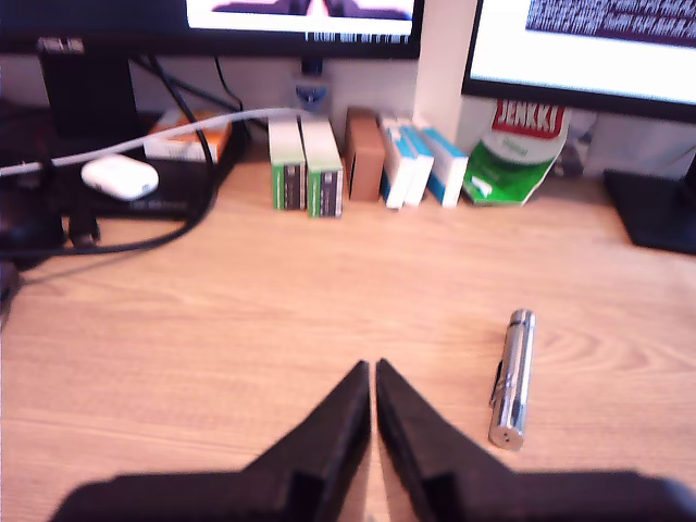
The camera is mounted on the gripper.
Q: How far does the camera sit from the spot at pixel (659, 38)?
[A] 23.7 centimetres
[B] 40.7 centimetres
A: [B] 40.7 centimetres
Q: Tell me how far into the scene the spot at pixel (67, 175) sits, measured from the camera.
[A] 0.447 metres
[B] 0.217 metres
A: [A] 0.447 metres
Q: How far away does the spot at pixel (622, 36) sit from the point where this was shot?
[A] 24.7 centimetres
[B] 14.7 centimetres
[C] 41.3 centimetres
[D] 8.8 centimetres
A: [C] 41.3 centimetres
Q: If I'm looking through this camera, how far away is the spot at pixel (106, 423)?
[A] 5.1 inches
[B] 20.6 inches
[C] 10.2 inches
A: [C] 10.2 inches
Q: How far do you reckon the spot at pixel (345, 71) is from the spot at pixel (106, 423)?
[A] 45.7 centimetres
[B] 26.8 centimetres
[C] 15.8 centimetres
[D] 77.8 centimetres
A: [A] 45.7 centimetres
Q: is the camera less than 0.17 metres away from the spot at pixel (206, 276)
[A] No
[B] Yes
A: [A] No
